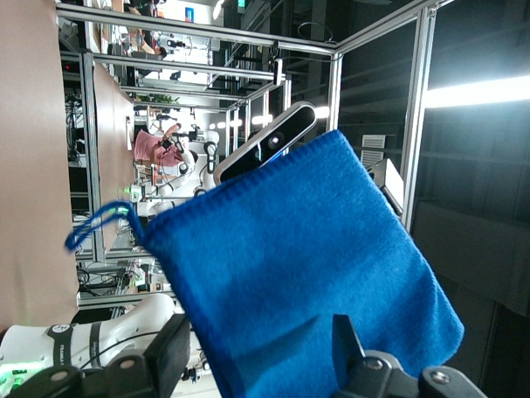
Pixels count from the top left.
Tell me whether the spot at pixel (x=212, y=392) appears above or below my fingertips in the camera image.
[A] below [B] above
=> [A] below
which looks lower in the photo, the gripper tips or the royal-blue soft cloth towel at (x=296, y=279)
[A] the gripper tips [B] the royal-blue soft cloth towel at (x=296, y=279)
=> [A] the gripper tips
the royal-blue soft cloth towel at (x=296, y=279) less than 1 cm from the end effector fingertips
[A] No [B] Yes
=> [A] No
